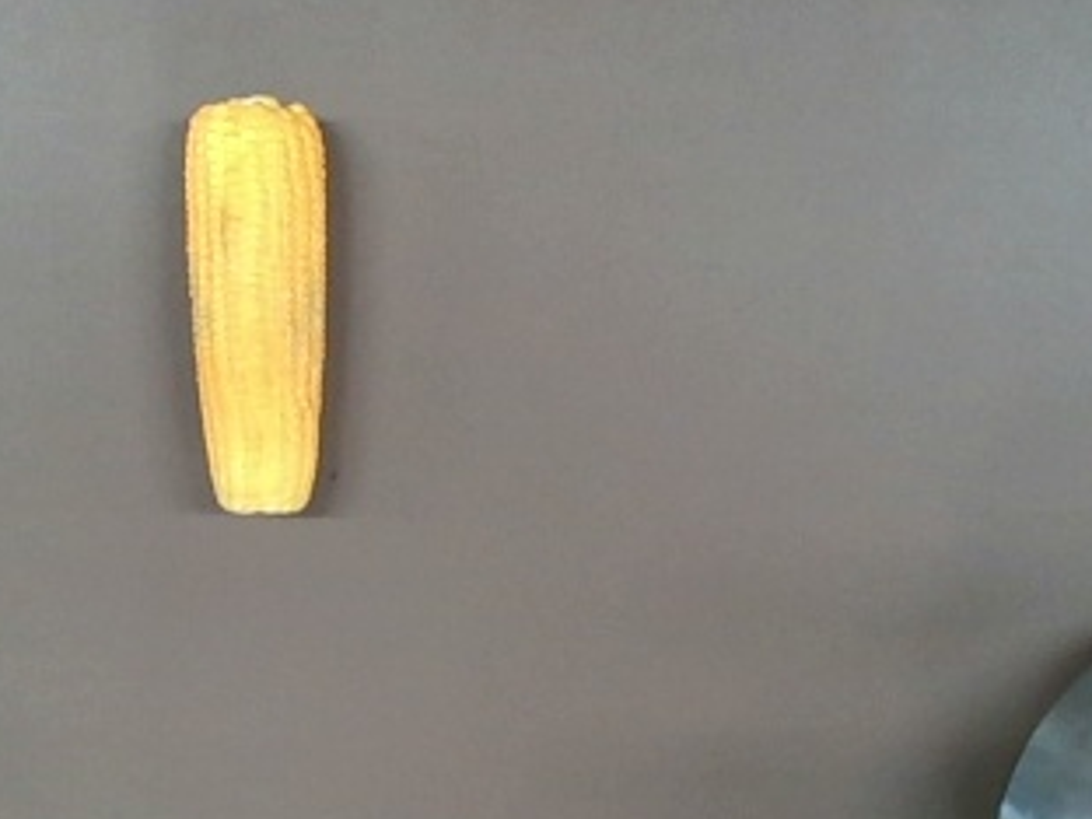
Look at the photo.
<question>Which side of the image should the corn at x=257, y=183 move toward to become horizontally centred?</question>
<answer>right</answer>
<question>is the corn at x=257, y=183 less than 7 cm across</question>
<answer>Yes.</answer>
